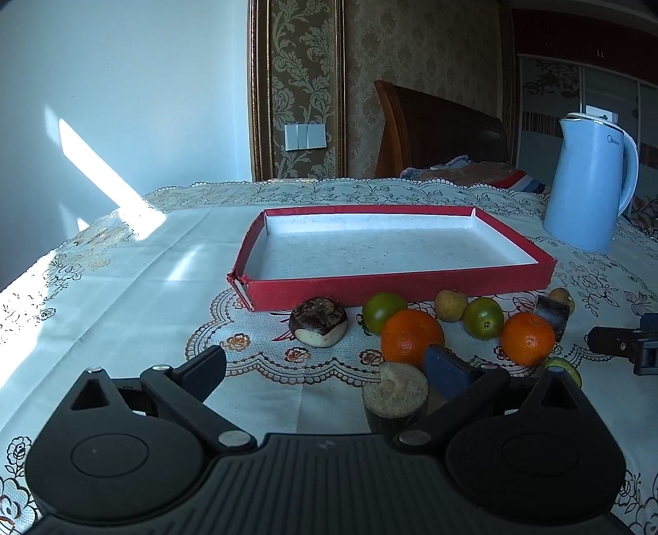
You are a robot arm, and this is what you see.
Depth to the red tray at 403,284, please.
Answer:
9.6 inches
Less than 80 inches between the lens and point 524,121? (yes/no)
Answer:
no
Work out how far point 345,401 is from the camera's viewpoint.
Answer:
6.9 inches
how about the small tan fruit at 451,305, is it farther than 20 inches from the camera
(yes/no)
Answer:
no
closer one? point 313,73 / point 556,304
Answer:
point 556,304
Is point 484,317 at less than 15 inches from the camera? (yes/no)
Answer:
yes
